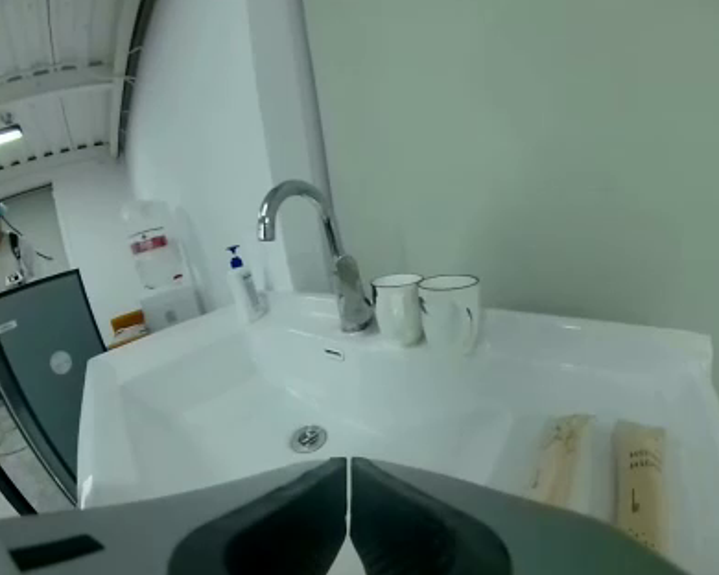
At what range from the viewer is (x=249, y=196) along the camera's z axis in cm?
73.4

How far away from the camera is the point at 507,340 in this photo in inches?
13.72

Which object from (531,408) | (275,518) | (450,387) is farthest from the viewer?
(450,387)

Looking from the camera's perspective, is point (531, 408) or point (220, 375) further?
point (220, 375)

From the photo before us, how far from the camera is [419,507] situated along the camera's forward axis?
6.8 cm

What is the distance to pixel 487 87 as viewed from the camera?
1.361 ft

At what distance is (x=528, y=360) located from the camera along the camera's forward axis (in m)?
0.326

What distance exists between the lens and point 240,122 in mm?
678

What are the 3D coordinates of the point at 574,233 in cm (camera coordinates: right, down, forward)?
(34.2, -9.5, 38.5)

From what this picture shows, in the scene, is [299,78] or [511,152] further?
[299,78]

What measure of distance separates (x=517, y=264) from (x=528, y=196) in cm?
11.9

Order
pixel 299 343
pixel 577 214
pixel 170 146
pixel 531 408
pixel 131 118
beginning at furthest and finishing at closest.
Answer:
pixel 131 118, pixel 170 146, pixel 299 343, pixel 577 214, pixel 531 408

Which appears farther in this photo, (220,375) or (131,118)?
(131,118)

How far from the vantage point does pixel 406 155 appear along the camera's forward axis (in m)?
0.562

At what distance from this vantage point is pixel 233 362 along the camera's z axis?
1.973 ft

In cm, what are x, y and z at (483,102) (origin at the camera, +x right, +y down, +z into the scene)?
(21.4, -32.8, 42.7)

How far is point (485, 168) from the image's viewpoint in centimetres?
46.1

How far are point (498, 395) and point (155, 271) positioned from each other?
159.6 centimetres

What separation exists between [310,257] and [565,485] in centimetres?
68.8

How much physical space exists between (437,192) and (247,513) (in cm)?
57.0

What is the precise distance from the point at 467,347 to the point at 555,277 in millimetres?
235

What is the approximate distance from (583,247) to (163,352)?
0.838 metres

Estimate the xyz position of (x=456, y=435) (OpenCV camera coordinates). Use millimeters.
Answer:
(127, 190, 319)
